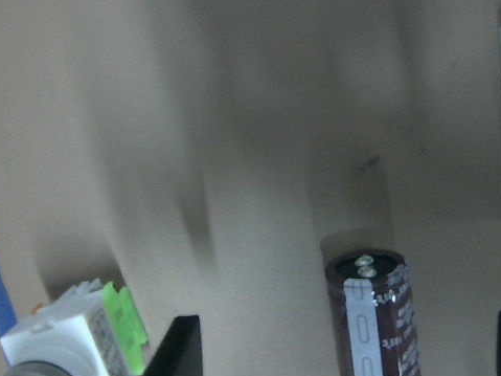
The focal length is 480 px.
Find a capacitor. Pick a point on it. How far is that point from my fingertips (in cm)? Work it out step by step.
Where the fingertips would meet: pixel (344, 324), depth ≈ 16.0 cm
Capacitor: pixel (368, 282), depth ≈ 15.9 cm
Ahead = object depth − fingertip depth = 15.9 − 16.0 = -0.1 cm
Right of the fingertips ≈ 0.8 cm
Down from the fingertips ≈ -1.4 cm
Straight-line distance = √(ahead² + right² + down²) = √((-0.1)² + 0.8² + (-1.4)²) = 1.6 cm
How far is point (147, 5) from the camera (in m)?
0.170
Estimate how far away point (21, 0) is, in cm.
16.9
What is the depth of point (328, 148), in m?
0.179
